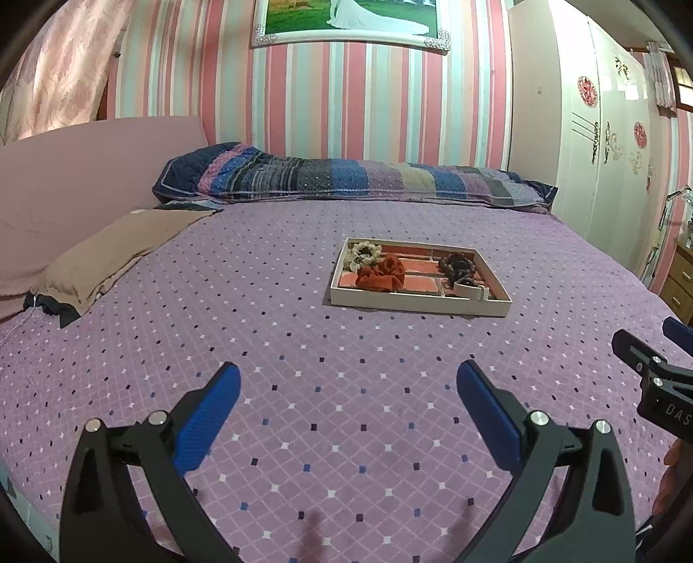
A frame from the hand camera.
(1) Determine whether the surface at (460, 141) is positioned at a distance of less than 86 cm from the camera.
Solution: No
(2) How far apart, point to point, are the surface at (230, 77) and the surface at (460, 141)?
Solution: Straight-line distance, the surface at (230, 77) to the surface at (460, 141): 173.8 cm.
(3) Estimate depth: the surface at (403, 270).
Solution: From the viewpoint of this photo, the surface at (403, 270) is 49.2 cm away.
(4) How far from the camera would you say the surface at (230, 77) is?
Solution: From the lens, the surface at (230, 77) is about 134.6 cm away.
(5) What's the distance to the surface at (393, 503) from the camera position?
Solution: Measured from the camera, the surface at (393, 503) is 18.3 cm away.
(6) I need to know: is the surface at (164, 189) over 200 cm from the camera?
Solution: No
